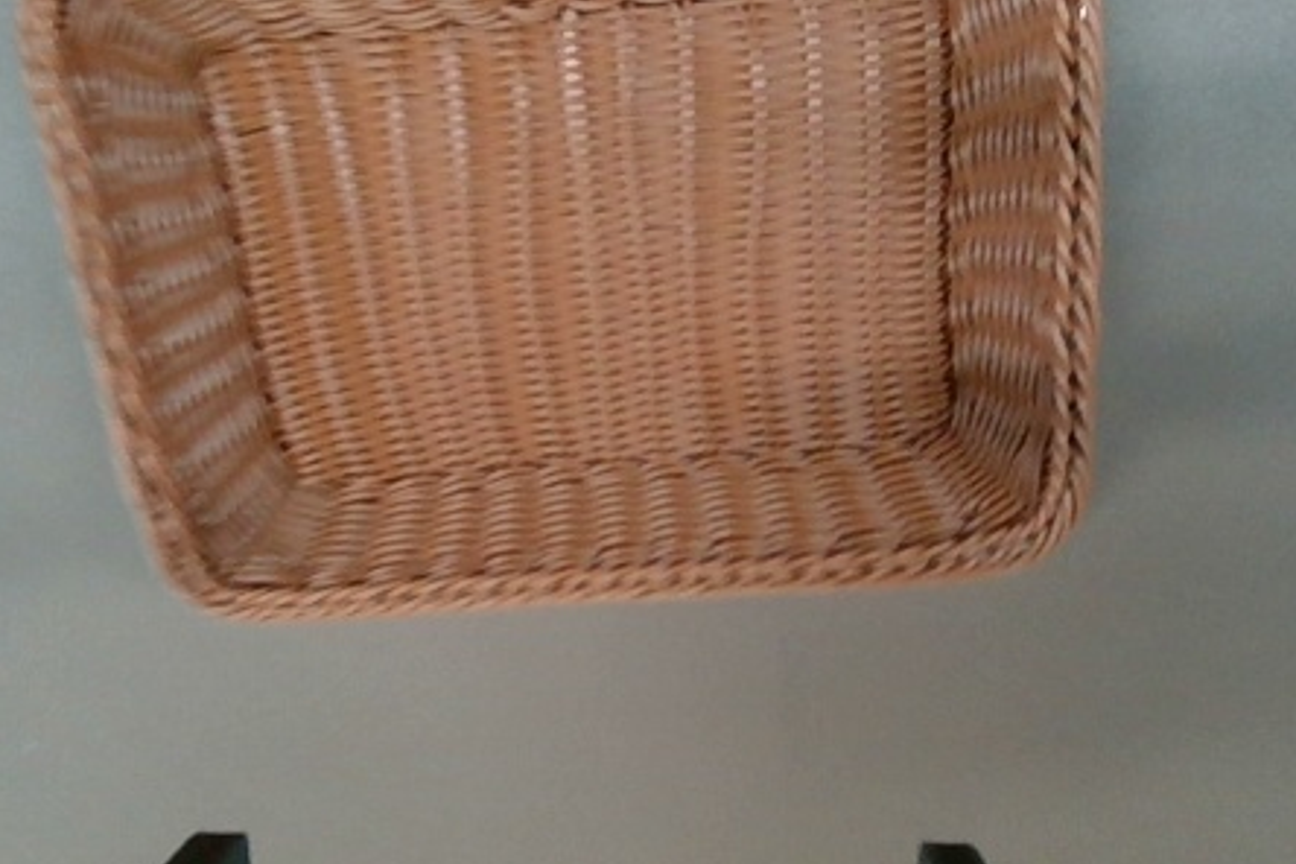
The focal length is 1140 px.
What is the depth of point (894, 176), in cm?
42.1
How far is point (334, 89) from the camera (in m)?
0.418
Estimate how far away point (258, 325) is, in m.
0.448
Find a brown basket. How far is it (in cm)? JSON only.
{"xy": [561, 232], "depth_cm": 43.3}
